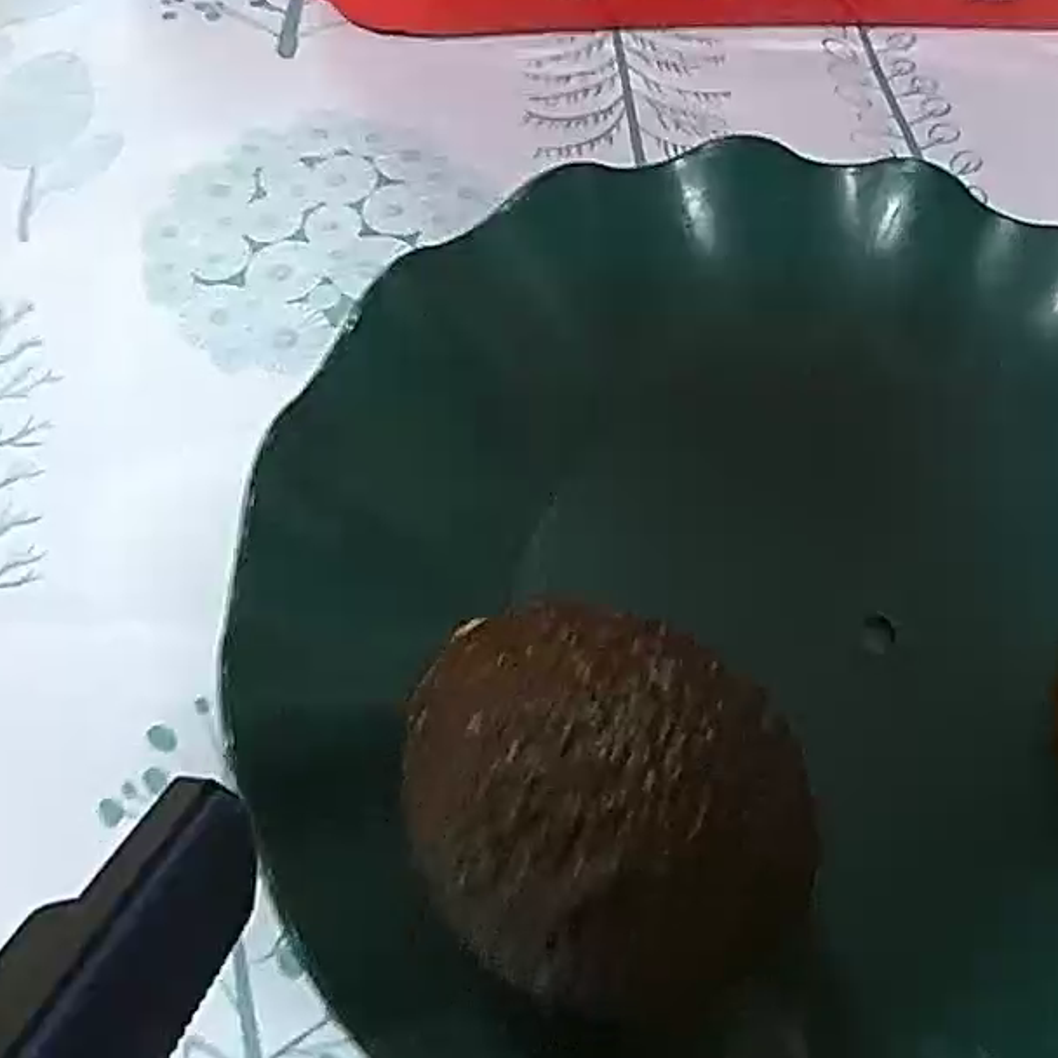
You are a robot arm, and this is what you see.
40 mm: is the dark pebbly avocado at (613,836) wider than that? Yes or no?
Yes.
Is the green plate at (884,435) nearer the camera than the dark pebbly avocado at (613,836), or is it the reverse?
dark pebbly avocado
